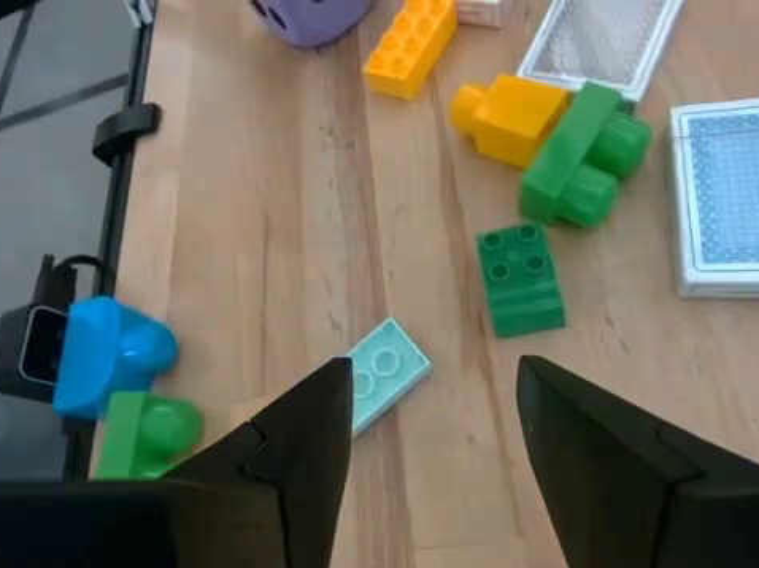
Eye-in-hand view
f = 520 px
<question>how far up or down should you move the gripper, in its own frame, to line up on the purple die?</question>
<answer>You need 4.0 in up.</answer>
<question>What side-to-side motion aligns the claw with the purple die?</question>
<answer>It's 2.3 in to the left.</answer>
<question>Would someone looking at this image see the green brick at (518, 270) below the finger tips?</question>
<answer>No.</answer>
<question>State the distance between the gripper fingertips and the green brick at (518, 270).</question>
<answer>Estimated at 5.4 in.</answer>
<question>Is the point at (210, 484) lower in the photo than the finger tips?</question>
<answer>Yes.</answer>
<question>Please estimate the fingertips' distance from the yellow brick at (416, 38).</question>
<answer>The gap is 10.3 in.</answer>
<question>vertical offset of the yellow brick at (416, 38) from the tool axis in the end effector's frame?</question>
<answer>It's 3.5 in up.</answer>
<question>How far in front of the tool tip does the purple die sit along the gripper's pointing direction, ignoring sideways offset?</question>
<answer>Approximately 11.2 in.</answer>
